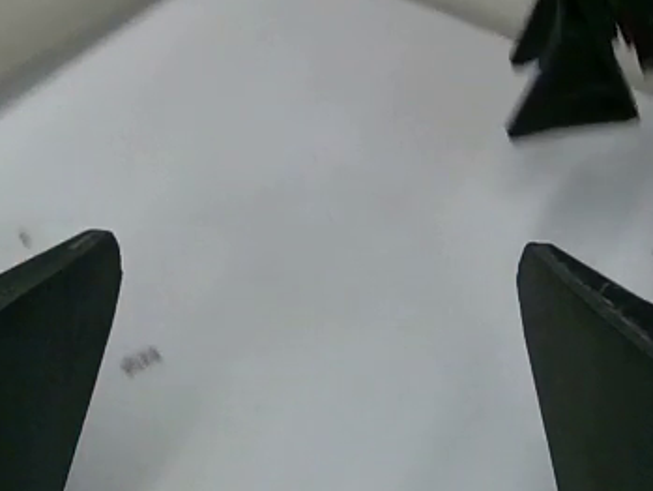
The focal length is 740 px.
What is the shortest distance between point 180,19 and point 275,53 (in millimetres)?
125

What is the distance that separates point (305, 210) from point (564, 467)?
55.0 centimetres

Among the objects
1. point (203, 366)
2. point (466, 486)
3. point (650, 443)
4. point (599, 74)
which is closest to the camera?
point (650, 443)

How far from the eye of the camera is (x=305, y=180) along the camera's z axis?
684 millimetres

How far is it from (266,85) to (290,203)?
16.3cm

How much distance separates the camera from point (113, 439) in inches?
20.97

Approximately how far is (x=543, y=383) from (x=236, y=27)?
2.466 ft

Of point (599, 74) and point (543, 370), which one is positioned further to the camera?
point (599, 74)

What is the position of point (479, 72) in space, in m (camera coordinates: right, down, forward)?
(0.169, -0.191, 0.792)

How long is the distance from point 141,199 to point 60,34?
285 mm

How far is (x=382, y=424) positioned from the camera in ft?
1.796

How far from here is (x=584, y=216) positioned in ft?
2.209

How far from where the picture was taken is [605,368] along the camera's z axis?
101mm

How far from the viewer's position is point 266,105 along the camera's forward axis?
0.744m

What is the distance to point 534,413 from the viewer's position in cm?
55.7

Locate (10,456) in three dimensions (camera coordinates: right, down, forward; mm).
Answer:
(-45, 30, 109)

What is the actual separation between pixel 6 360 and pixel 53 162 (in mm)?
623

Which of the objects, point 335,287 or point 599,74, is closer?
point 599,74

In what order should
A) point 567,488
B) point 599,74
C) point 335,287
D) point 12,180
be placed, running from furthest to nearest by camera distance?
point 12,180
point 335,287
point 599,74
point 567,488

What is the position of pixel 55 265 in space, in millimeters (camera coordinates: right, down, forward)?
(-45, 3, 124)

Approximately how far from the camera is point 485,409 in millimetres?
556

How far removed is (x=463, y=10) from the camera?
34.72 inches
